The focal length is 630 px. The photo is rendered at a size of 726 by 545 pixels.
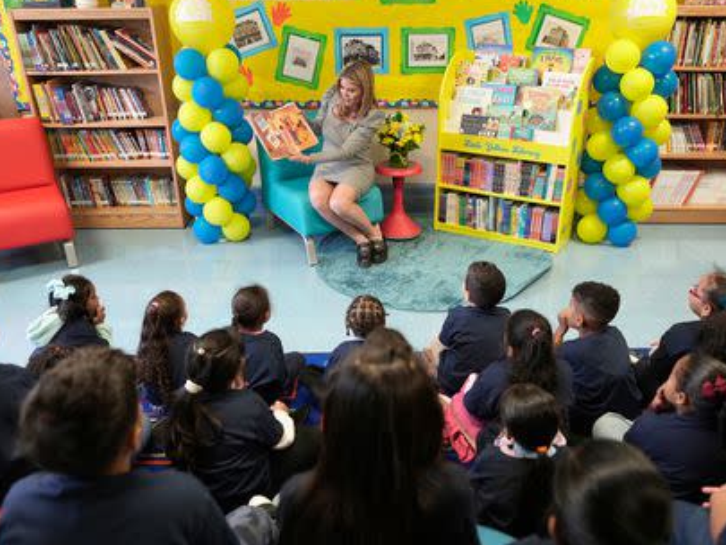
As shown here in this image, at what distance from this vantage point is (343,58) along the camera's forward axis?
4694 mm

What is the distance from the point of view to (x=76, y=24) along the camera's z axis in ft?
14.5

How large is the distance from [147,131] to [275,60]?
1069mm

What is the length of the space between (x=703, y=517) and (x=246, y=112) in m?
4.22

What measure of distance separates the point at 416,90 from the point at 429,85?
4.0 inches

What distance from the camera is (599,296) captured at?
7.34ft

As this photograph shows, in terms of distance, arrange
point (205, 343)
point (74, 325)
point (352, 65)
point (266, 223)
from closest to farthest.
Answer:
point (205, 343) → point (74, 325) → point (352, 65) → point (266, 223)

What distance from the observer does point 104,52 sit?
442cm

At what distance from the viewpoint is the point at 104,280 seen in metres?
4.00

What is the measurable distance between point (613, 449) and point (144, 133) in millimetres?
4401

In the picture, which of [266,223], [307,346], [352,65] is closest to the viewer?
[307,346]

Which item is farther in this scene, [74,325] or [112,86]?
[112,86]

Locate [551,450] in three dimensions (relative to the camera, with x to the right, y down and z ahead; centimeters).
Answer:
(52, 49, 171)

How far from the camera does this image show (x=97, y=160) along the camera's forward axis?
4682 millimetres

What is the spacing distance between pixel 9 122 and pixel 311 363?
9.07ft

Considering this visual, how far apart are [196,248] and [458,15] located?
2.47m

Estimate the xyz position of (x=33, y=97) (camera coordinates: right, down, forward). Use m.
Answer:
(-2.23, -1.18, 4.41)

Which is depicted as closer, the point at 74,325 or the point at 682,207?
the point at 74,325

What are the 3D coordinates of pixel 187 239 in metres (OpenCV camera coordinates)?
(-1.27, -0.24, 4.66)

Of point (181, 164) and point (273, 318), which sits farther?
point (181, 164)

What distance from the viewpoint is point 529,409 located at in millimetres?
1584

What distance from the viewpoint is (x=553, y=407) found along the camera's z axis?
5.25 feet

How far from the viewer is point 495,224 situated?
177 inches
